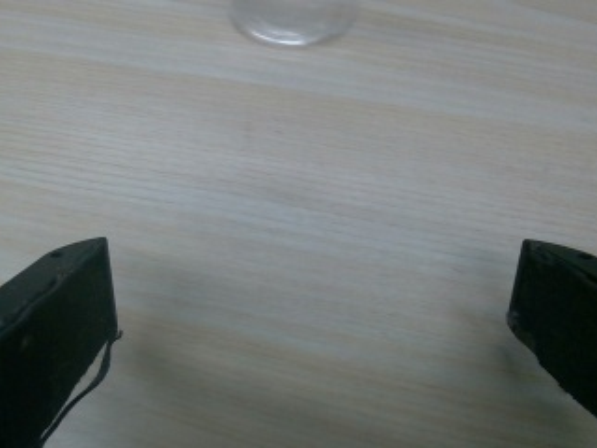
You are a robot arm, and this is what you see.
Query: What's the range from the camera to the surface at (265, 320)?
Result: About 10.2 cm
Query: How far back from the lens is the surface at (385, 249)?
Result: About 11.1 cm
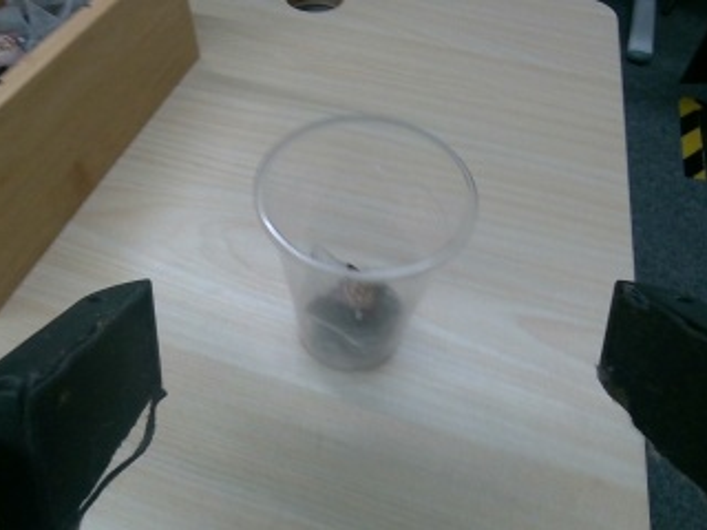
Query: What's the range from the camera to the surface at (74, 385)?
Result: About 6.3 cm
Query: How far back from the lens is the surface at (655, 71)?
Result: About 148.5 cm
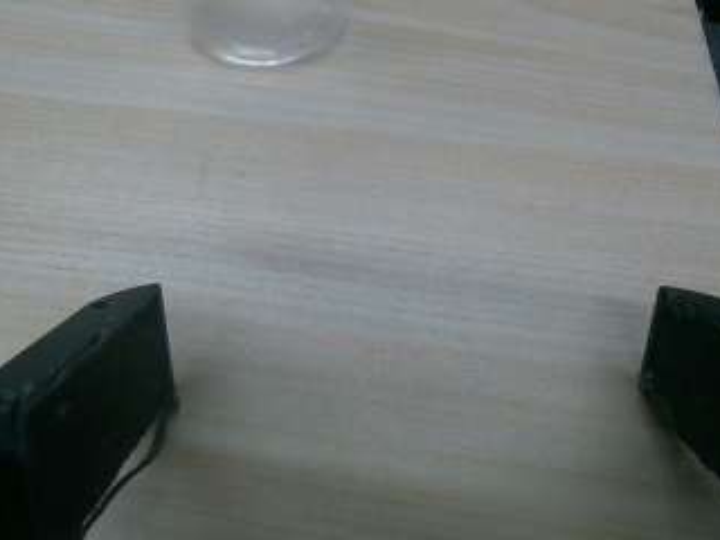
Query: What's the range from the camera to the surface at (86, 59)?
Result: About 14.0 cm
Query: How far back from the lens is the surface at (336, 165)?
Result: About 12.2 cm
